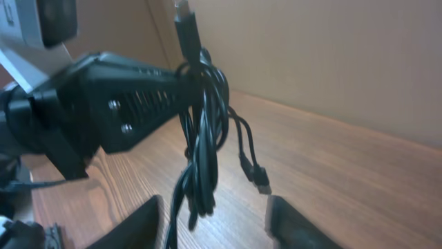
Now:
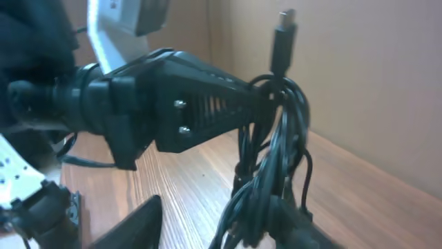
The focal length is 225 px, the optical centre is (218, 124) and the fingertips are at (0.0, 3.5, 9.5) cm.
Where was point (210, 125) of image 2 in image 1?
[151, 118]
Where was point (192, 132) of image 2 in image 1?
[135, 129]
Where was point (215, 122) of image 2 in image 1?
[155, 114]
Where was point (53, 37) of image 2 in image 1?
out of view
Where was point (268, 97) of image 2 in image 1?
[194, 80]
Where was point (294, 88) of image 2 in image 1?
[211, 69]
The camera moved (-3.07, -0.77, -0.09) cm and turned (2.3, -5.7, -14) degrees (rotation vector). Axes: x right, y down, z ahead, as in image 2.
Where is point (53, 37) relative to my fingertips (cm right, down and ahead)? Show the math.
Match in image 1: out of view, so can't triangulate
Depth ≈ 16.3 cm
Right of the camera = (x - centre x) * depth / focal length = (53 - 218) * 16.3 / 225 = -12.0 cm
Down from the camera = (y - centre y) * depth / focal length = (37 - 124) * 16.3 / 225 = -6.3 cm
Offset = (right, down, depth) - fingertips = (-12.0, -6.3, 16.3) - (0.0, 3.5, 9.5) = (-12.0, -9.8, 6.8) cm
If I closed now, would that point be between the fingertips? no
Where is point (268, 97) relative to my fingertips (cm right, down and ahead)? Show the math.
Match in image 1: (194, 80)
Lens distortion: small
With the camera's turn undone = (194, 80) rotated by (-2.3, 5.7, 14) degrees = (226, 88)
Shift in x = 226 - 268 = -42 px
Pixels from centre = 226 - 218 = 8 px
Depth = (focal length * move right - pixels from centre * move ahead) / shift = (225 * (-3.07) - 8 * (-0.09)) / (-42) = (-690.75 - (-0.72)) / (-42) = -690.03 / (-42) = 16.4 cm
Right of the camera = (x - centre x) * depth / focal length = (268 - 218) * 16.4 / 225 = 3.6 cm
Down from the camera = (y - centre y) * depth / focal length = (97 - 124) * 16.4 / 225 = -2.0 cm
Offset = (right, down, depth) - fingertips = (3.6, -2.0, 16.4) - (0.0, 3.5, 9.5) = (3.6, -5.5, 6.9) cm
If I closed now, would that point be between the fingertips? no
